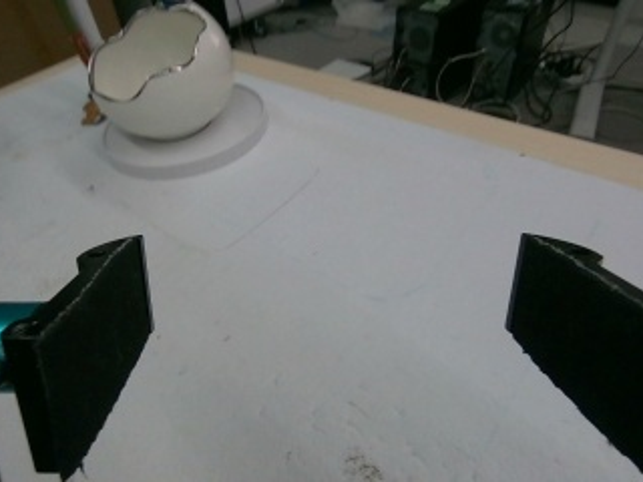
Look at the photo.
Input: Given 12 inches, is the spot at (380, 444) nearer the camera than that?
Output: yes
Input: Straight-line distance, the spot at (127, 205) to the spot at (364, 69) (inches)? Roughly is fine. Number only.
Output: 59
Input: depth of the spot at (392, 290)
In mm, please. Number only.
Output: 284
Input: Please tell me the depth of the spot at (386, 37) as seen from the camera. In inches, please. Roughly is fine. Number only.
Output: 90
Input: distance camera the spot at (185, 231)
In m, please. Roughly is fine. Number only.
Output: 0.33
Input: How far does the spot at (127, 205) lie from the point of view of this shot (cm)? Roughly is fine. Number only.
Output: 36
